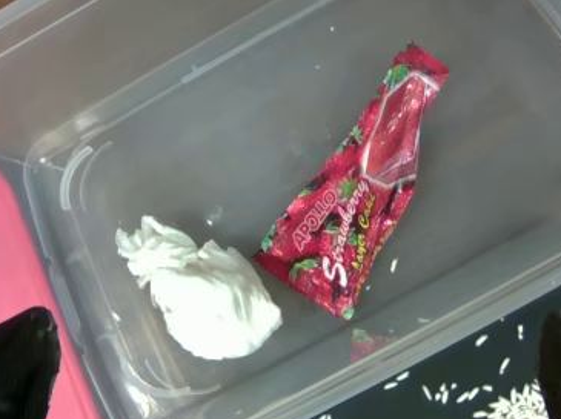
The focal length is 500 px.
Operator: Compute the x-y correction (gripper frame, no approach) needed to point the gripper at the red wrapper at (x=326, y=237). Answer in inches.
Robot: Move the gripper 0.5 inches right and 2.8 inches down.
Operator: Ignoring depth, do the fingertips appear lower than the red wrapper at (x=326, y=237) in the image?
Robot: Yes.
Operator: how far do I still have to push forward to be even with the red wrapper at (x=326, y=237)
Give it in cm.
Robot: The red wrapper at (x=326, y=237) is 13.4 centimetres ahead.
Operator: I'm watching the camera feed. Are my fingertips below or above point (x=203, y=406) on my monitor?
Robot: The fingertips appear above point (x=203, y=406) in the picture.
